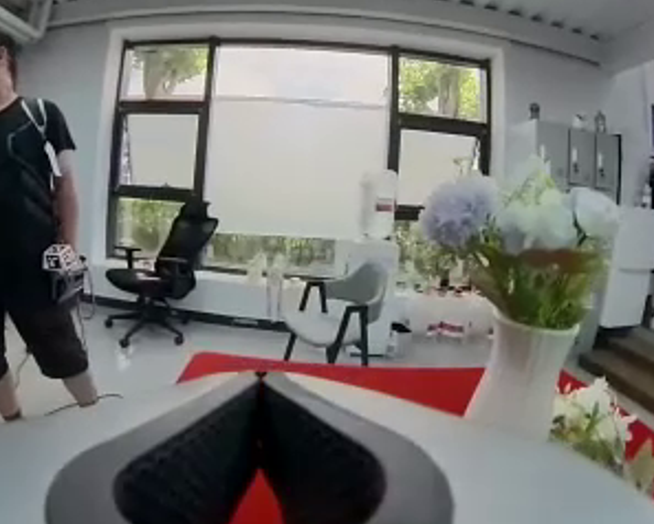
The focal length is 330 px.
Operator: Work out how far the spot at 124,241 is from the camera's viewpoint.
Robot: Approximately 2.94 m
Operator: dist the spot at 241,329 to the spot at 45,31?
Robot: Approximately 3.60 m
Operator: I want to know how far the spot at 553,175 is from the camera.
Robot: Approximately 2.32 m
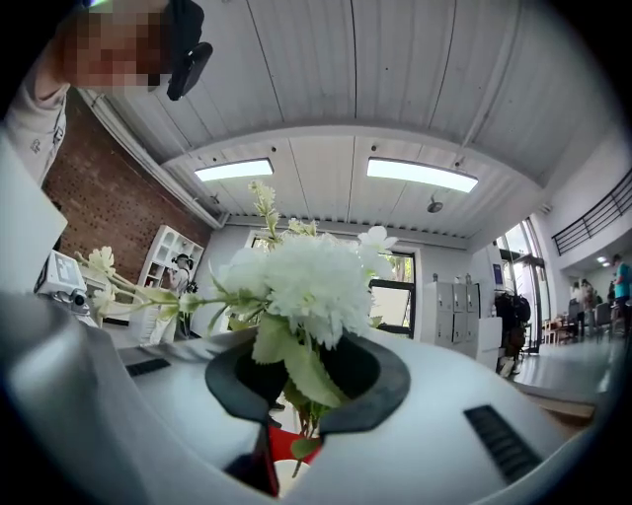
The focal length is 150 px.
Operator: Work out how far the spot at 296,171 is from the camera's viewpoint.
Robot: Approximately 1.90 m
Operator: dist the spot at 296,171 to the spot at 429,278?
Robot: Approximately 2.89 m
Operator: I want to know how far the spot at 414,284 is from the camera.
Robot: Approximately 2.55 m
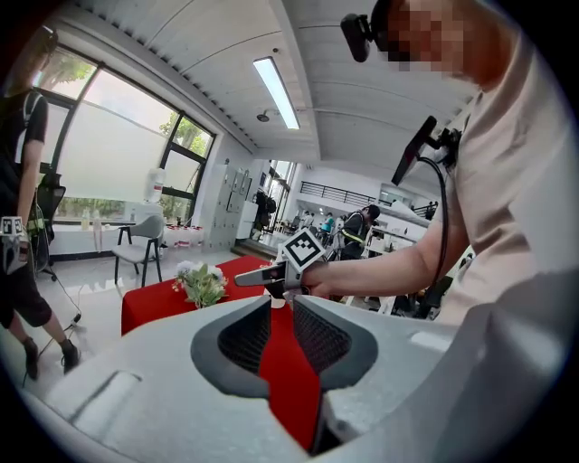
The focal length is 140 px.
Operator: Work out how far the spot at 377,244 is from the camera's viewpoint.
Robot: Approximately 2.34 m
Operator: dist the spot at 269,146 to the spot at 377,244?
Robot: Approximately 3.58 m
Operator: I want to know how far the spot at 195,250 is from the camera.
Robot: Approximately 2.49 m
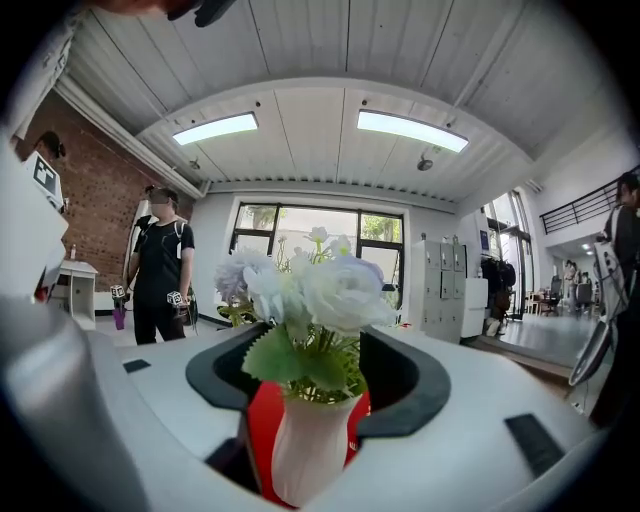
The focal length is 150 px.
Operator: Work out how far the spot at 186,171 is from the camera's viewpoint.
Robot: Approximately 2.42 m
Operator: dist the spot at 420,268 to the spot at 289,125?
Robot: Approximately 2.79 m
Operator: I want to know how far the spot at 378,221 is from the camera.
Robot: Approximately 3.02 m
